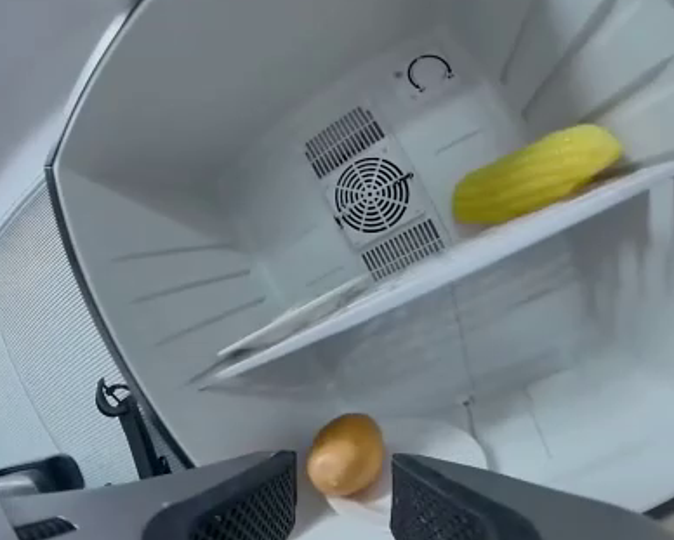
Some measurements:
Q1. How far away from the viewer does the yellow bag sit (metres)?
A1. not found

Q2. Hey, which is nearer the camera, point (369, 223) or the yellow corn cob?
A2. yellow corn cob

Q3. what depth is the orange round fruit at
In metres, please.
A3. 0.176

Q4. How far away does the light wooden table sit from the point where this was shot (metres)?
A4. not in the image

